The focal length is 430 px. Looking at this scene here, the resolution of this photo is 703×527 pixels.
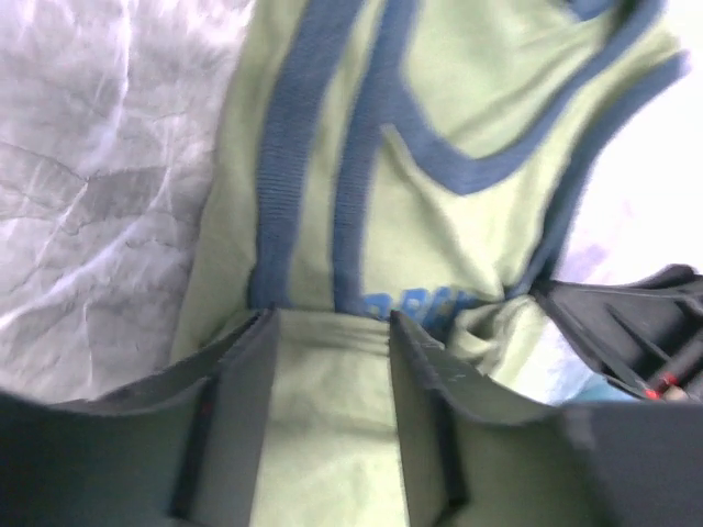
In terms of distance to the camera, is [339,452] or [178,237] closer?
[178,237]

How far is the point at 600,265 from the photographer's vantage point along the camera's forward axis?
1.357ft

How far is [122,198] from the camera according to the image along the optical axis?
11.9 cm

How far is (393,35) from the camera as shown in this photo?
15.8 cm

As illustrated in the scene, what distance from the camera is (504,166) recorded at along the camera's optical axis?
9.36 inches

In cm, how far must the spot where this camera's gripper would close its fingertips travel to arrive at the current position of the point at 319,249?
2.8

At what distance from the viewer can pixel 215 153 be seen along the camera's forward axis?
0.430ft

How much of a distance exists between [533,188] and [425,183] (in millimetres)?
114

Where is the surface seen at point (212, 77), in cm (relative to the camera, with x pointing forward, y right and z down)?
(12.3, -3.9, -5.4)

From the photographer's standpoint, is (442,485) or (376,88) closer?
(442,485)

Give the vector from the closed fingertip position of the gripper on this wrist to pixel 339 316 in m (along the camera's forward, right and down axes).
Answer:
(0.029, 0.002, 0.003)

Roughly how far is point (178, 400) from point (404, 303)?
0.502 ft

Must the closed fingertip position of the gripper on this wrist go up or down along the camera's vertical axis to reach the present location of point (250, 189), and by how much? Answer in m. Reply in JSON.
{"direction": "up", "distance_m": 0.043}

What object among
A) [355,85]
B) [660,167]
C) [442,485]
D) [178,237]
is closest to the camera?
[442,485]

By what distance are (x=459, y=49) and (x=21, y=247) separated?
17.5cm

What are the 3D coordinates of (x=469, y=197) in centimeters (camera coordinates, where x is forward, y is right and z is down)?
(22.5, 6.3, -3.6)

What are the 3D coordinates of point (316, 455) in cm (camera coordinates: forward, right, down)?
(18.6, -1.4, 8.2)

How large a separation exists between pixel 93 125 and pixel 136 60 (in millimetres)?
20

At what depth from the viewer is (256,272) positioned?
14.9cm

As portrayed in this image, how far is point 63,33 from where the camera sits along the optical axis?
9.8 centimetres

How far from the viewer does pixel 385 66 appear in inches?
6.29

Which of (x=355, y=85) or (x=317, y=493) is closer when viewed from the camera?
(x=355, y=85)

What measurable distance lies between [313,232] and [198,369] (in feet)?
0.26

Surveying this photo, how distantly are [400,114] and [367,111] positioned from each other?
0.02 m

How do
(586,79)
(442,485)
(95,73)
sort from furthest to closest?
1. (586,79)
2. (95,73)
3. (442,485)

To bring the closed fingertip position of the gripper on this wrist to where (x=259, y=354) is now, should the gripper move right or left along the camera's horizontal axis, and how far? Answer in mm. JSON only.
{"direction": "left", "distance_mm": 19}

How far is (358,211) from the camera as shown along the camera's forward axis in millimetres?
168
